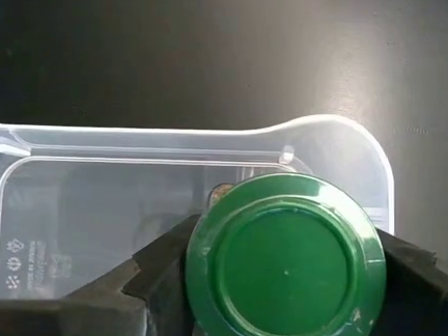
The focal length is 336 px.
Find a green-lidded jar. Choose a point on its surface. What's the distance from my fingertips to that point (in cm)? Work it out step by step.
Where the fingertips would meet: pixel (274, 228), depth ≈ 10.9 cm
Green-lidded jar: pixel (285, 263), depth ≈ 7.4 cm
Forward = object depth - fingertip depth = 7.4 - 10.9 = -3.5 cm
Right of the fingertips ≈ -0.1 cm
Down from the fingertips ≈ 0.2 cm
Total distance = √(forward² + right² + down²) = √((-3.5)² + (-0.1)² + 0.2²) = 3.5 cm
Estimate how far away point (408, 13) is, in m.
0.188
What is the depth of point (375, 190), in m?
0.177
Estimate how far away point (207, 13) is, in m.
0.189
